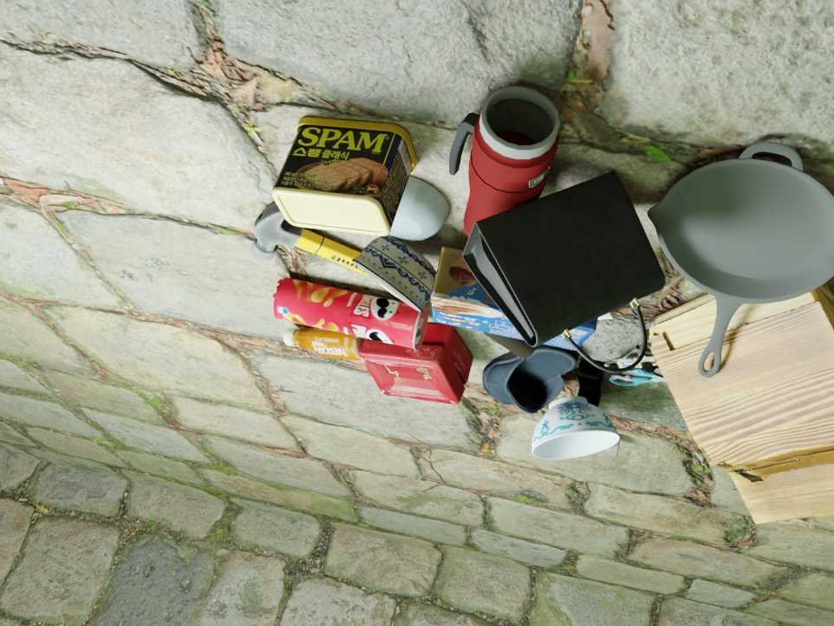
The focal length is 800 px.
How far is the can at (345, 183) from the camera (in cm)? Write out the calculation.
Opposite edges: (279, 174), (411, 174)
True size across the line of sight ≈ 14.9 cm
Apparent size = 411 - 279 = 132 px
Depth = focal length × true size / apparent size = 800 × 14.9 / 132 = 90.3 cm
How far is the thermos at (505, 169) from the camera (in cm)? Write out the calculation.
Opposite edges: (535, 90), (468, 234)
True size across the line of sight ≈ 17.0 cm
Apparent size = √((535 - 468)² + (234 - 90)²) = 159 px
Depth = focal length × true size / apparent size = 800 × 17.0 / 159 = 85.5 cm
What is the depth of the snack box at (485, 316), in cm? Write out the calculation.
Opposite edges: (436, 283), (597, 322)
True size across the line of sight ≈ 21.4 cm
Apparent size = √((597 - 436)² + (322 - 283)²) = 166 px
Depth = focal length × true size / apparent size = 800 × 21.4 / 166 = 103.1 cm
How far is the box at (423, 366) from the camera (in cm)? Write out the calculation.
Opposite edges: (359, 355), (472, 355)
True size across the line of sight ≈ 18.8 cm
Apparent size = 472 - 359 = 113 px
Depth = focal length × true size / apparent size = 800 × 18.8 / 113 = 133.1 cm
